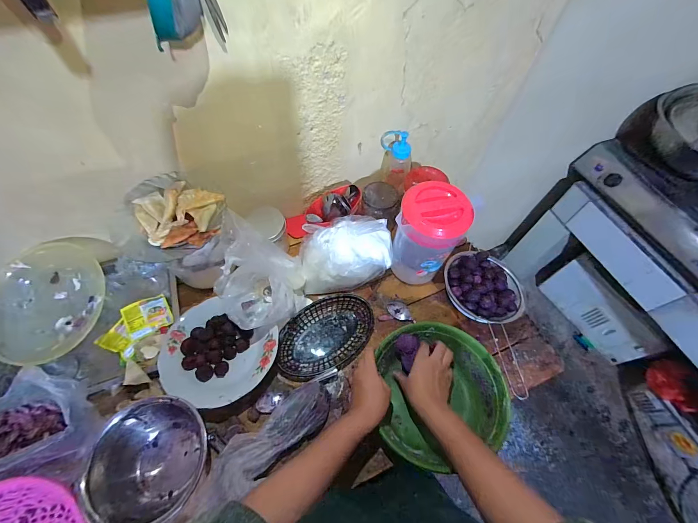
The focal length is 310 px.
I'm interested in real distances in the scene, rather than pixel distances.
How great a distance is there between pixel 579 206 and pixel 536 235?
296mm

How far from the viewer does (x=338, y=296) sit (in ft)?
2.213

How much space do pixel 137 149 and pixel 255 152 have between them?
0.203 metres

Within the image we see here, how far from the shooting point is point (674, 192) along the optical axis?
995 mm

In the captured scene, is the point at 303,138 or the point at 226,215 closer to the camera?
the point at 226,215

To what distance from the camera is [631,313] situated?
1.282 m

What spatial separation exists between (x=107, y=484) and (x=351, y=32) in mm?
812

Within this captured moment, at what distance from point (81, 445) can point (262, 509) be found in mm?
372

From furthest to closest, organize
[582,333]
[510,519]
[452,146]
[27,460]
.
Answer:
[582,333] → [452,146] → [27,460] → [510,519]

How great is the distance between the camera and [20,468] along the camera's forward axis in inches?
18.82

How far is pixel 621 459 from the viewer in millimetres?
1281

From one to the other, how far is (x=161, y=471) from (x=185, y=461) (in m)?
0.039

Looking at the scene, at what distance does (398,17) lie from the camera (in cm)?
52.2

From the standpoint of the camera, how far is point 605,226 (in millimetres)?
1134

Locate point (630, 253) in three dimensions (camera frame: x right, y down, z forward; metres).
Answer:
(0.990, -0.027, 1.084)

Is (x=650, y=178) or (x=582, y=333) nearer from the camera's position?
(x=650, y=178)

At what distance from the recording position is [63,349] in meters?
0.565

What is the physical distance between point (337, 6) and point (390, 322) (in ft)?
1.910

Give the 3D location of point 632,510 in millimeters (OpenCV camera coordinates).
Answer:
(1104, 969, 1201)

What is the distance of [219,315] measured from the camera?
0.595 m

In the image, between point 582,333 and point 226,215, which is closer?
point 226,215

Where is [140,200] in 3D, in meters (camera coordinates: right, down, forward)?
(-0.365, -0.106, 0.540)

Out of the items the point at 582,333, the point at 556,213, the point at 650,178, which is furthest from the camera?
the point at 582,333
